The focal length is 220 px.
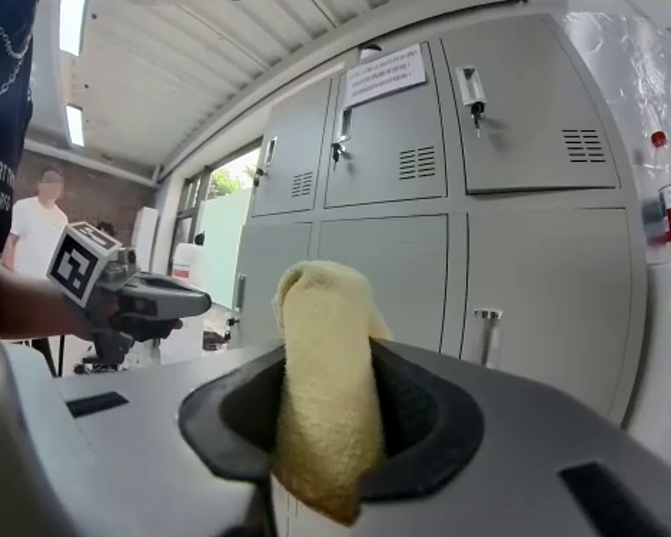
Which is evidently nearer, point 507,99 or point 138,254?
point 507,99

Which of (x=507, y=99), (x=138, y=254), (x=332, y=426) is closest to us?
(x=332, y=426)

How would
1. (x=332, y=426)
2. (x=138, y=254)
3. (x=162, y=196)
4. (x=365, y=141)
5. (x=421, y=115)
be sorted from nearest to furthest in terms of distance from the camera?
(x=332, y=426), (x=421, y=115), (x=365, y=141), (x=138, y=254), (x=162, y=196)

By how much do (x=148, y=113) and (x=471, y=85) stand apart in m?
3.62

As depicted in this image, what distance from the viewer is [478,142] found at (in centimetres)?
28.4

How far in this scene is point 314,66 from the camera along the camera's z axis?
3.895 feet

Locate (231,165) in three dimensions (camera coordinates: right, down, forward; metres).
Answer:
(-1.460, -1.384, 2.581)

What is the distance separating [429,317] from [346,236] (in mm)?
216

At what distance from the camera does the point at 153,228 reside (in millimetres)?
3200

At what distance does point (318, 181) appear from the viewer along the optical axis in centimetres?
49.2

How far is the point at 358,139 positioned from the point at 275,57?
1806mm

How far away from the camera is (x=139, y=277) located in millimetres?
224

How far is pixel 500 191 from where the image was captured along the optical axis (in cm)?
27.2

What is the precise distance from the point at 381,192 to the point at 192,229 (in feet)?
11.42

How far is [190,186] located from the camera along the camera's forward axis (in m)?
3.49

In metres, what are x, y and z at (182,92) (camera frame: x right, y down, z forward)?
(-1.741, -1.885, 1.600)

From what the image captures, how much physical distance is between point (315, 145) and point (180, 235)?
13.211ft

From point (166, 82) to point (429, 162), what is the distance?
111.36 inches

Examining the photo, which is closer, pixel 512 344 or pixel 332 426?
pixel 332 426

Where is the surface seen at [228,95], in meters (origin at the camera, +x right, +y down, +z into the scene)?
(-1.190, -1.837, 1.734)

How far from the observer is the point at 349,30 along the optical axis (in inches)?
35.52

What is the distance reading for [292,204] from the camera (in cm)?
53.6

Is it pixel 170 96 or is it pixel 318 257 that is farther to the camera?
pixel 170 96
